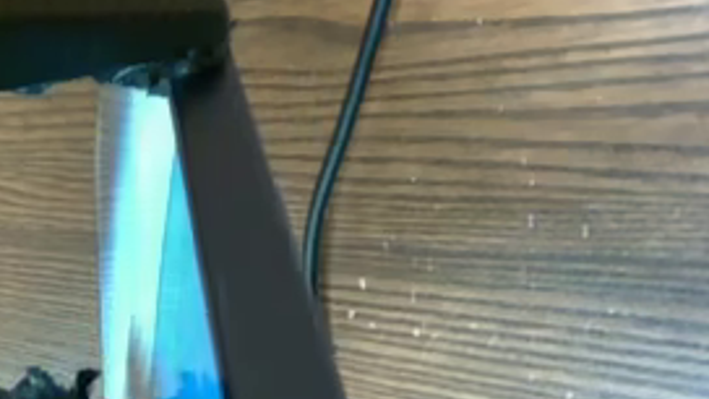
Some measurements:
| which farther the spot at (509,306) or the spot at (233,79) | the spot at (509,306) |
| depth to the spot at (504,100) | 220 millimetres |
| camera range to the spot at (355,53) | 237 millimetres |
